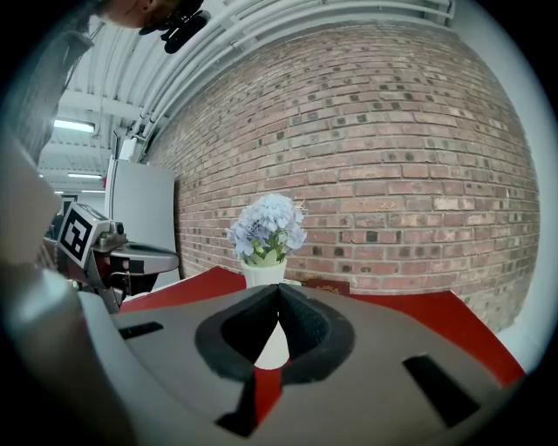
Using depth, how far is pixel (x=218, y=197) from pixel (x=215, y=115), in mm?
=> approx. 654 mm
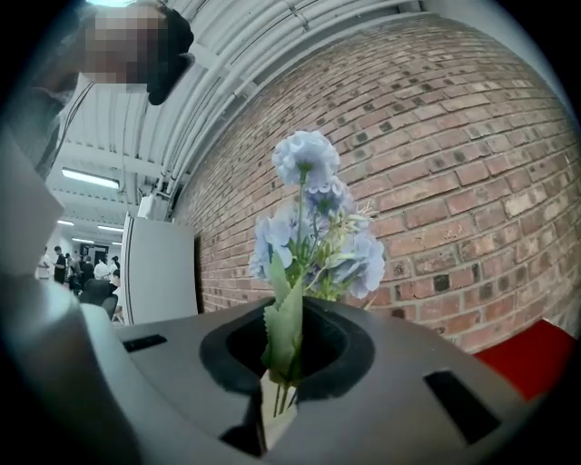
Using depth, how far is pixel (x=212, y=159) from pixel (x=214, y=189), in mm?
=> approx. 449 mm
